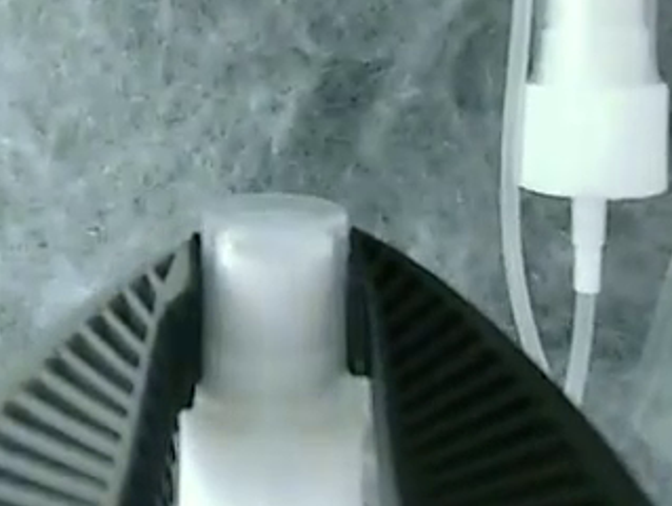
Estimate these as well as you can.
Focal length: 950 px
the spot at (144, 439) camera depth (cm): 9.8
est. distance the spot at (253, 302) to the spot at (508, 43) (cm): 6.0
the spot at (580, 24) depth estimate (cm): 13.5
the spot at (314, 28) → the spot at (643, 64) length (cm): 5.0
